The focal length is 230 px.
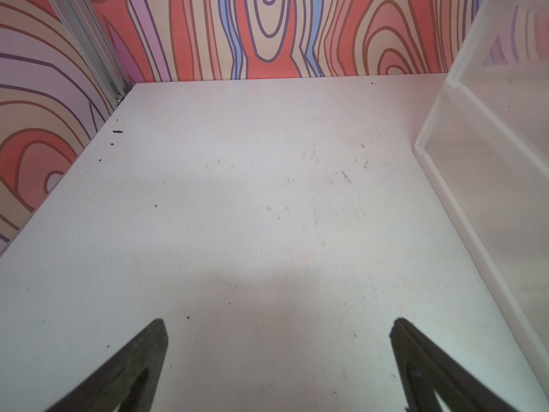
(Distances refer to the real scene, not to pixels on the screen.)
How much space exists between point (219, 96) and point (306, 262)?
10.72 inches

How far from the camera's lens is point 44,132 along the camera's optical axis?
30.1 centimetres

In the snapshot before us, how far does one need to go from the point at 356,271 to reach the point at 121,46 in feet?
1.548

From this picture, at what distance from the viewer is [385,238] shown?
0.192 m

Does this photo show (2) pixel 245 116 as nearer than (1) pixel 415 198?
No

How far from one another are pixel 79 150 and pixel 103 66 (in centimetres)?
13.7

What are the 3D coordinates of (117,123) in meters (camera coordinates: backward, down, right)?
(-0.311, -0.104, -0.210)

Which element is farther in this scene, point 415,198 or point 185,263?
point 415,198

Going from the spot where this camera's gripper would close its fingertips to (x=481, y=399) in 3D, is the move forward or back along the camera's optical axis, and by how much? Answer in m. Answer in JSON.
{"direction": "back", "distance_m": 0.038}

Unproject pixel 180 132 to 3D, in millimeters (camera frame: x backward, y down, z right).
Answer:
(-293, -87, -119)

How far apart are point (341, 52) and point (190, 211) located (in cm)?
34.4

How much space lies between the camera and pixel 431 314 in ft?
0.513

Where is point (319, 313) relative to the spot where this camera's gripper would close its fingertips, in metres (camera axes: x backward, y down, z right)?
(-0.064, 0.021, 0.030)

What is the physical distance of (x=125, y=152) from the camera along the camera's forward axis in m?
0.274

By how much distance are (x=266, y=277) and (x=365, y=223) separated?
9.7 cm

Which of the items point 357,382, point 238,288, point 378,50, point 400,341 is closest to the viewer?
point 400,341

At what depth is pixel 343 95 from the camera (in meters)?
0.329

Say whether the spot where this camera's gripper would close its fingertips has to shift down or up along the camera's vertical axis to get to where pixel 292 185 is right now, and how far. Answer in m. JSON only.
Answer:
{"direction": "up", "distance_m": 0.069}

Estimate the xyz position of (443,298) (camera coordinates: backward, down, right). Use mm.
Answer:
(-162, 62, 120)

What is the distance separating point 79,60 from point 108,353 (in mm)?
399

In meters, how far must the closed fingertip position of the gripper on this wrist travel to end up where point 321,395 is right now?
0.071

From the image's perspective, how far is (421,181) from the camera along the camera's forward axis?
22.6 cm

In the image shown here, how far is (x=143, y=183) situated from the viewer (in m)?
0.243

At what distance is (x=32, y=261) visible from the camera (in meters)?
0.196

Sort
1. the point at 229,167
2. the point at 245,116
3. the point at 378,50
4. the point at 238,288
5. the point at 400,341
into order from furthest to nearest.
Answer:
the point at 378,50, the point at 245,116, the point at 229,167, the point at 238,288, the point at 400,341

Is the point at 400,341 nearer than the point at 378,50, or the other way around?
the point at 400,341

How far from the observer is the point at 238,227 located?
20.5 centimetres
